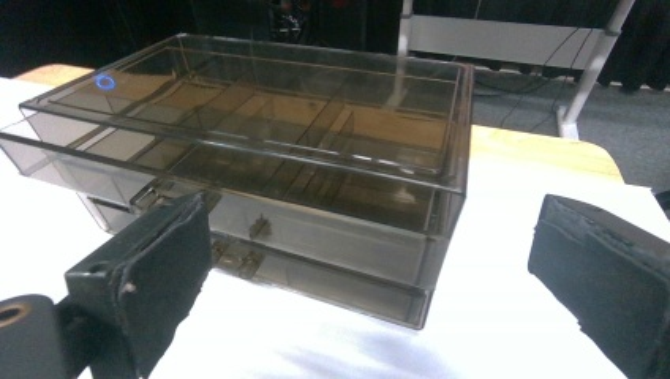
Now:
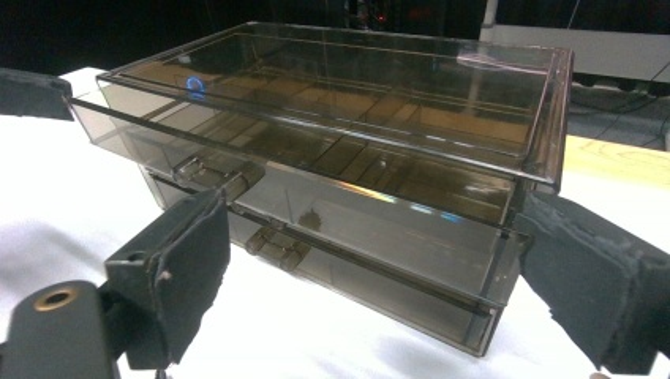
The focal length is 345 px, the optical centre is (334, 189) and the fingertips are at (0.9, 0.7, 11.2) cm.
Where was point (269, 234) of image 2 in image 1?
[224, 247]
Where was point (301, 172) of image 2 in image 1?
[253, 196]
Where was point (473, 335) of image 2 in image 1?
[413, 313]
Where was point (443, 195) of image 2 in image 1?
[373, 196]
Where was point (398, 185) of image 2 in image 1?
[335, 192]
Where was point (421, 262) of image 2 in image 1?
[363, 262]
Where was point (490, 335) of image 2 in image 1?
[426, 310]
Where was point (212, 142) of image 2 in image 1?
[163, 173]
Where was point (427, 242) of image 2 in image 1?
[366, 246]
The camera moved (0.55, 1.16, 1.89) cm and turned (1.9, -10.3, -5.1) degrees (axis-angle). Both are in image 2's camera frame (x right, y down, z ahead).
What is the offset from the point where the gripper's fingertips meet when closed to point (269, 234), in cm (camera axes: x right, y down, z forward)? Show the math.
In image 1: (224, 247)
Lens distortion: small
Corrected for the turn = (224, 247) rotated by (-1.9, 10.3, 5.1) degrees = (284, 249)
Disparity in x = 284 − 269 = 15 px
Pixels from centre = 284 − 334 = -50 px
Depth = (focal length × move right − pixels from centre × move ahead) / disparity = (345 × 0.55 − (-50) × 1.89) / 15 = (189.75 − (-94.5)) / 15 = 284.25 / 15 = 18.9 cm
Right of the camera = (x − centre x) × depth / focal length = (269 − 334) × 18.9 / 345 = -3.6 cm
Down from the camera = (y − centre y) × depth / focal length = (234 − 189) × 18.9 / 345 = 2.5 cm
Offset = (right, down, depth) − fingertips = (-3.6, 2.5, 18.9) − (0.9, 0.7, 11.2) = (-4.5, 1.8, 7.7) cm
Between the fingers? no
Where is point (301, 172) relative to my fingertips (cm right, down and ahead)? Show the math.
In image 1: (253, 196)
Lens distortion: small
Corrected for the turn = (253, 196) rotated by (-1.9, 10.3, 5.1) degrees = (316, 203)
Disparity in y = 203 − 172 = 31 px
Pixels from centre = 203 − 189 = 14 px
Depth = (focal length × move down − pixels from centre × move ahead) / disparity = (345 × 1.16 − 14 × 1.89) / 31 = (400.2 − 26.46) / 31 = 373.74 / 31 = 12.1 cm
Right of the camera = (x − centre x) × depth / focal length = (301 − 334) × 12.1 / 345 = -1.2 cm
Down from the camera = (y − centre y) × depth / focal length = (172 − 189) × 12.1 / 345 = -0.6 cm
Offset = (right, down, depth) − fingertips = (-1.2, -0.6, 12.1) − (0.9, 0.7, 11.2) = (-2.1, -1.3, 0.9) cm
Between the fingers? maybe
